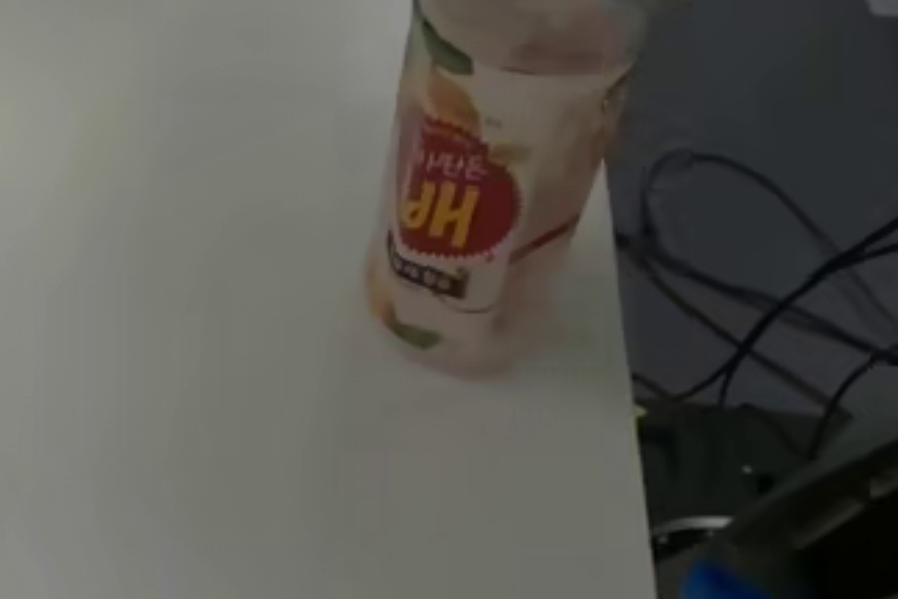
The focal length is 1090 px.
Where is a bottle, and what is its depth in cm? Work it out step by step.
Location: (527, 29)
Endpoints: (414, 17), (622, 85)
Size in the image = sqrt((622 - 414)^2 + (85 - 17)^2) = 219 px
True size: about 6.1 cm
Depth = focal length * true size / size in the image = 1090 * 6.1 / 219 = 30.4 cm
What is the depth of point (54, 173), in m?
0.45
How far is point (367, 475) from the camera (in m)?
0.37
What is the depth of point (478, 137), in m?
0.31
